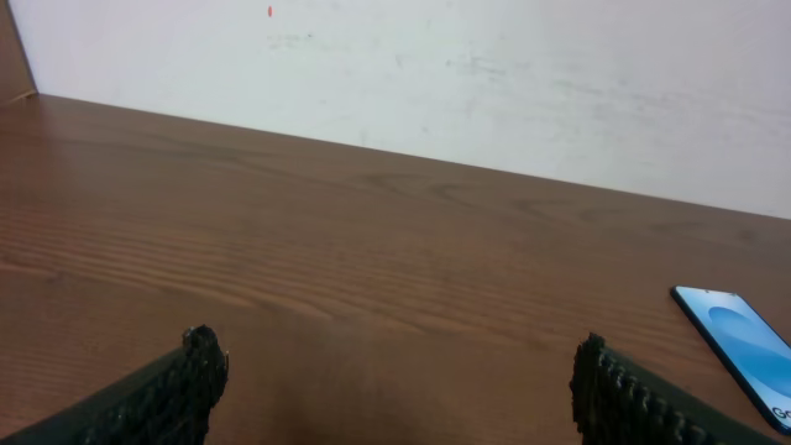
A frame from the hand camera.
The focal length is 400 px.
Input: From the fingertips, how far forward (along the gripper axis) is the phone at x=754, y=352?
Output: 19.3 cm
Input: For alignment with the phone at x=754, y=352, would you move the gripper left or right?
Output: right
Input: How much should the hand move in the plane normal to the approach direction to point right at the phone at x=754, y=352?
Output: 31.2 cm right / 18.3 cm down
